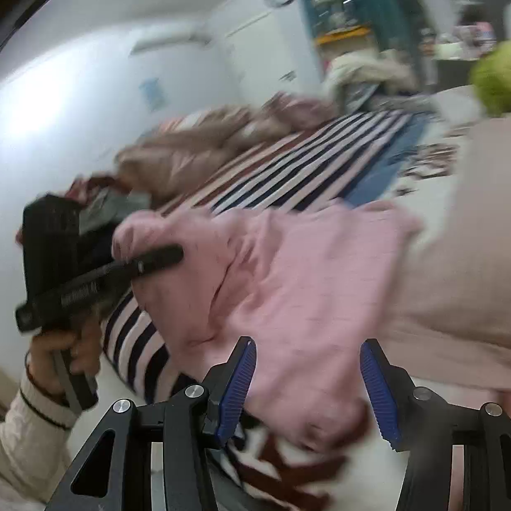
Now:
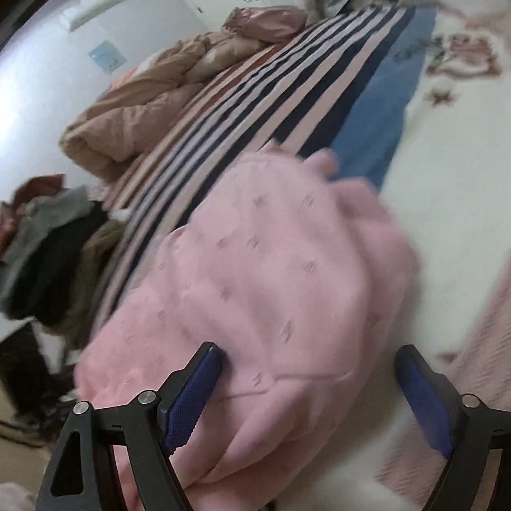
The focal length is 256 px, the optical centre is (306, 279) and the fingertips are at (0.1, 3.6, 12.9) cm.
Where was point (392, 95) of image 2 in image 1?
[374, 188]
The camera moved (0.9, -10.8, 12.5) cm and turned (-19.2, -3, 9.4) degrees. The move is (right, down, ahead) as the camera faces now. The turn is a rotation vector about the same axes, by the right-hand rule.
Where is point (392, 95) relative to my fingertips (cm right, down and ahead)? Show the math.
Same point in image 1: (374, 188)
Lens distortion: too large to triangulate
Estimated depth ~ 20.6 cm
Right of the camera ~ 9.0 cm
Down from the camera ~ -19.3 cm
From the fingertips = (right, down, depth) - fingertips = (9.0, -19.3, 20.6) - (0.1, 3.6, 12.9) = (8.9, -22.9, 7.7) cm
Between the fingers? no
